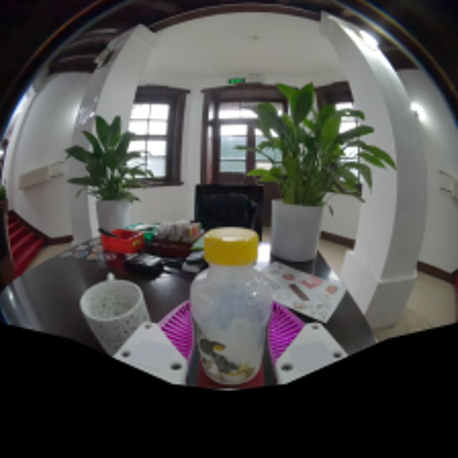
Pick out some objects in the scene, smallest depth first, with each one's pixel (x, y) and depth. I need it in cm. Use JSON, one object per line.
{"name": "white speckled mug", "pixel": [113, 309], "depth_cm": 20.5}
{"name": "paper sheet", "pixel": [317, 299], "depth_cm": 29.1}
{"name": "black electronic device", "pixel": [150, 264], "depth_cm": 38.9}
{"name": "black electronic device", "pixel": [197, 256], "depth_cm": 41.6}
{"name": "green potted plant", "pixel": [311, 148], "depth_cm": 44.5}
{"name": "red plastic basket", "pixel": [127, 242], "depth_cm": 46.4}
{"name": "brown storage tray", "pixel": [162, 248], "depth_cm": 48.3}
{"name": "green potted plant", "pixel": [111, 174], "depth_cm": 55.8}
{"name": "black computer monitor", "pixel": [254, 191], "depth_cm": 104.5}

